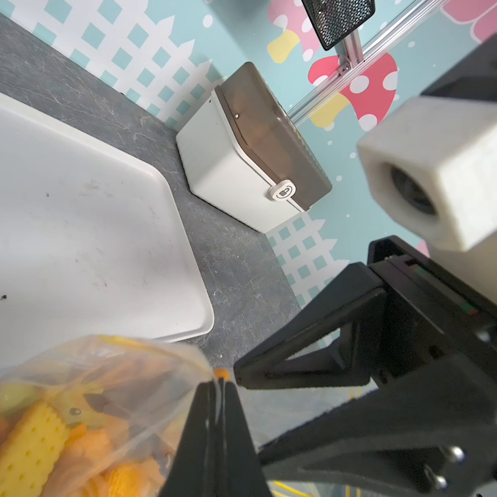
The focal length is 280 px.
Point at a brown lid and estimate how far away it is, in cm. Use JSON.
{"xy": [271, 142], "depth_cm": 49.6}
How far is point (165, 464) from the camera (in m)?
0.146
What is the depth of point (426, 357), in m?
0.117
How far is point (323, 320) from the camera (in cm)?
12.8
